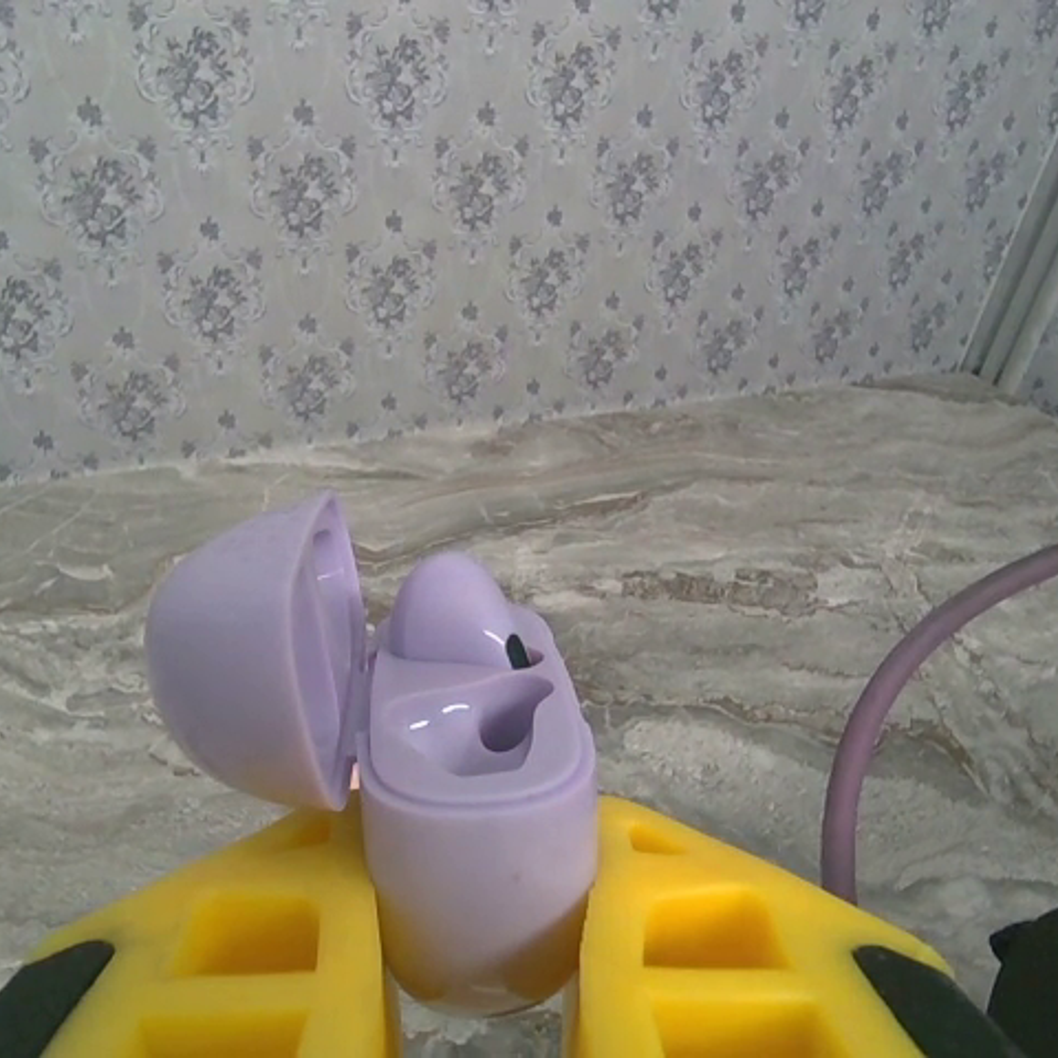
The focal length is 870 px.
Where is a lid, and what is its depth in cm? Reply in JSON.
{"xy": [258, 616], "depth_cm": 6.9}
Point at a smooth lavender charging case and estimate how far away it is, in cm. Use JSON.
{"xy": [463, 728], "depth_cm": 7.8}
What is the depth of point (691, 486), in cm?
59.8
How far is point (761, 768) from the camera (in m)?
0.40
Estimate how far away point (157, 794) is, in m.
0.36
